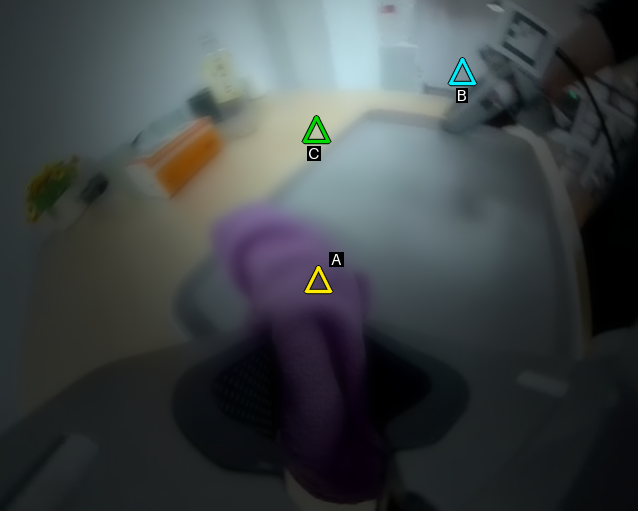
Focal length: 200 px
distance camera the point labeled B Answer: 223.2 cm
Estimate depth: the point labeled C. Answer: 32.7 cm
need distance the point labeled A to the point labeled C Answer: 33.6 cm
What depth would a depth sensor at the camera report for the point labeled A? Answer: 9.6 cm
